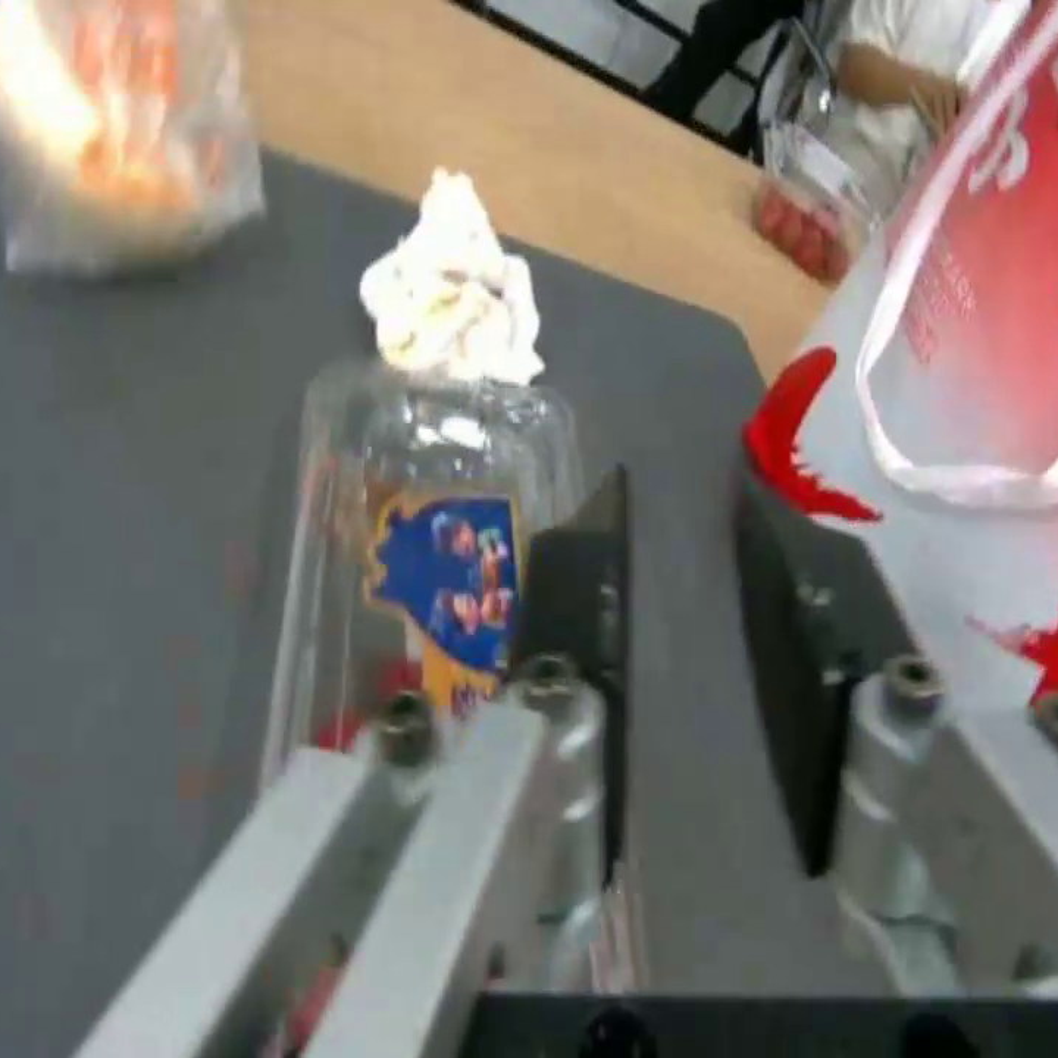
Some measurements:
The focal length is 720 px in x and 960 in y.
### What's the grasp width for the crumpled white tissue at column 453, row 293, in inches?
around 3.5 inches

